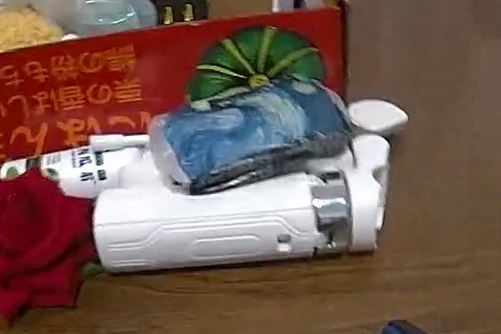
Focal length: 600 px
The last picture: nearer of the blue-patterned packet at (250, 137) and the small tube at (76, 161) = The blue-patterned packet.
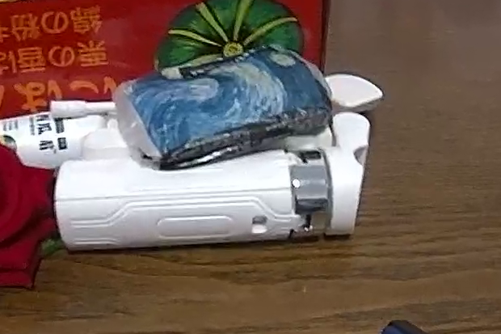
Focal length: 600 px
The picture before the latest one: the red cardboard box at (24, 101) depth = 26 cm.
